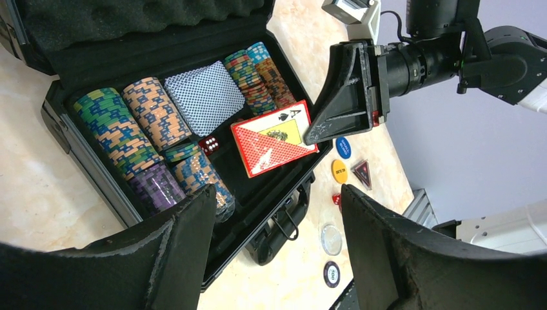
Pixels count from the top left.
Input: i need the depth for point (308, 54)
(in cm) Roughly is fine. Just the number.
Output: 59
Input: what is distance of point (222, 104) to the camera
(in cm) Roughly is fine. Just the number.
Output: 36
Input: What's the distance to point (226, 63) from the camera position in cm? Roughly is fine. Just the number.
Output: 38
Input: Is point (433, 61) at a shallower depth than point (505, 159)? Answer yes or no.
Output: yes
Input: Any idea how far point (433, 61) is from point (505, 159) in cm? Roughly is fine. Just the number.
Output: 54
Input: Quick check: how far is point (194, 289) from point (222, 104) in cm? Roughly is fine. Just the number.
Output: 28
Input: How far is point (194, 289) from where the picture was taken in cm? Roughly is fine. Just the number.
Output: 11
